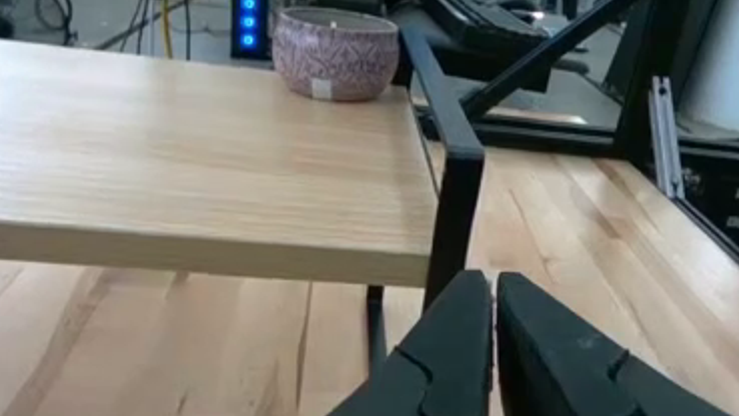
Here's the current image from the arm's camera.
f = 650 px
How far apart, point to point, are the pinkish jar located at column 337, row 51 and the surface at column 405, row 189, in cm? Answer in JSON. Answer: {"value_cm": 10.2}
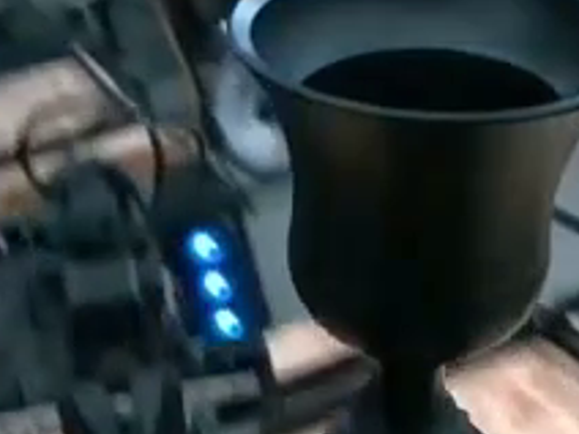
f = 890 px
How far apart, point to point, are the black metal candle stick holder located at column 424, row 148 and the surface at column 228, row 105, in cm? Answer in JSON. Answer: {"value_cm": 346.7}
